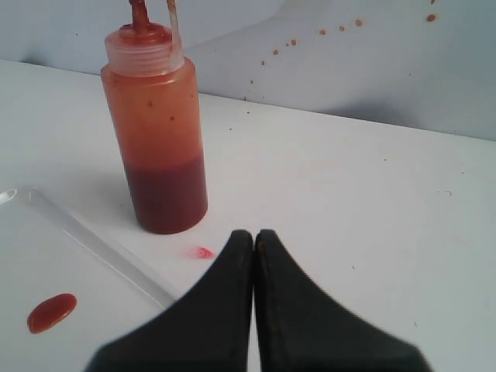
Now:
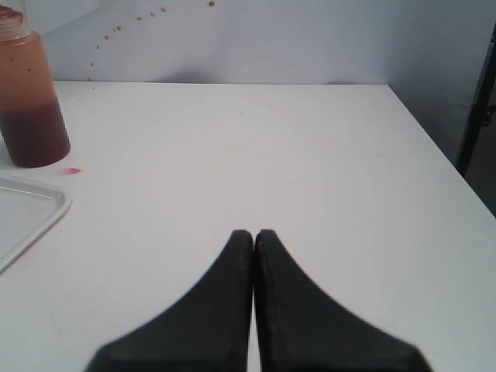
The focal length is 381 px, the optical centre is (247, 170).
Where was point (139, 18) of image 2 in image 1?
[322, 32]
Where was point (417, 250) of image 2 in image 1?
out of view
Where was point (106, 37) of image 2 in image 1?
[275, 52]
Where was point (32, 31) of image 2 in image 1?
[185, 59]
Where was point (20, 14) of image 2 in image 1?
[171, 38]
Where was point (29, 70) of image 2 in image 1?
[172, 118]
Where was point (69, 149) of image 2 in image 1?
[205, 211]
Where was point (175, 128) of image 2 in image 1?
[348, 200]
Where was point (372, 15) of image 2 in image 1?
out of view
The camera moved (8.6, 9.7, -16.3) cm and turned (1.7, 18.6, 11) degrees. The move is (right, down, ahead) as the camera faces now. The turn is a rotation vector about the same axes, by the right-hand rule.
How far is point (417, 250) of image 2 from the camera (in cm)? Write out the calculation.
Match in image 1: out of view, so can't triangulate
Depth by eye: about 36.9 cm
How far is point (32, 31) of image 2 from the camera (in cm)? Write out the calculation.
Match in image 1: (185, 59)
Lens distortion: small
Corrected for the turn = (185, 59) rotated by (-1.7, -18.6, -11) degrees = (25, 86)
Shift in y = 86 - 31 = 55 px
Pixels from centre = 86 - 170 = -84 px
Depth = (focal length * move down - pixels from centre * move ahead) / shift = (381 * 9.7 - (-84) * (-16.3)) / 55 = (3695.7 - 1369.2) / 55 = 2326.5 / 55 = 42.3 cm
